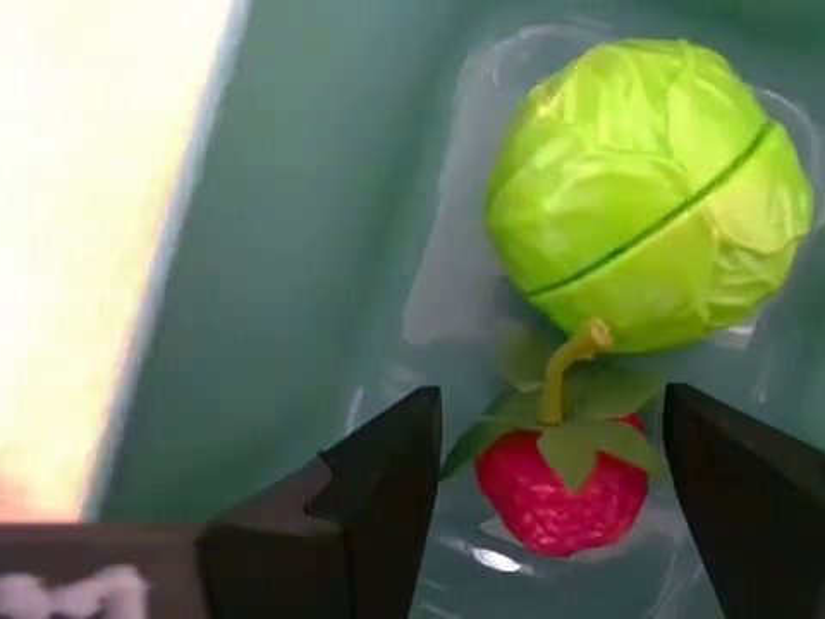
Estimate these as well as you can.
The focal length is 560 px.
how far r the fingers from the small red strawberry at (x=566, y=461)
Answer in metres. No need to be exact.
0.02 m

